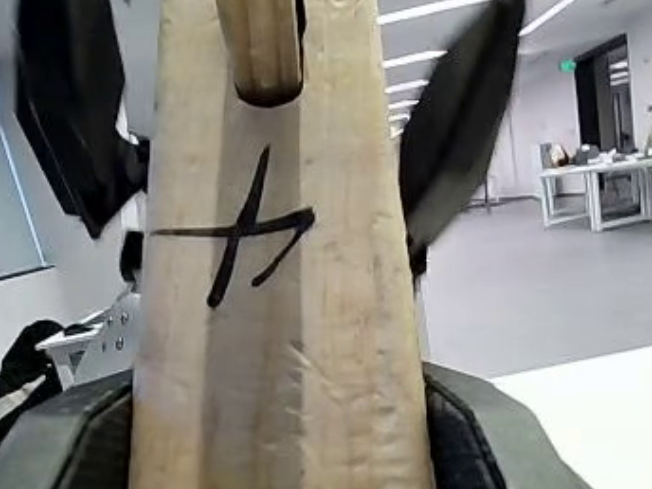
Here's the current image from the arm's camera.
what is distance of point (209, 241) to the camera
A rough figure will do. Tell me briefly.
Point (209, 241) is at a depth of 93 mm.
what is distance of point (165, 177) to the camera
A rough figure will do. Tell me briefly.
Point (165, 177) is at a depth of 100 mm.
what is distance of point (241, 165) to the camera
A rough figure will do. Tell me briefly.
Point (241, 165) is at a depth of 100 mm.
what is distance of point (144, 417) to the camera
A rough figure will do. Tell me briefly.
Point (144, 417) is at a depth of 79 mm.
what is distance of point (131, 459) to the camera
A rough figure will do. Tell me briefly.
Point (131, 459) is at a depth of 76 mm.
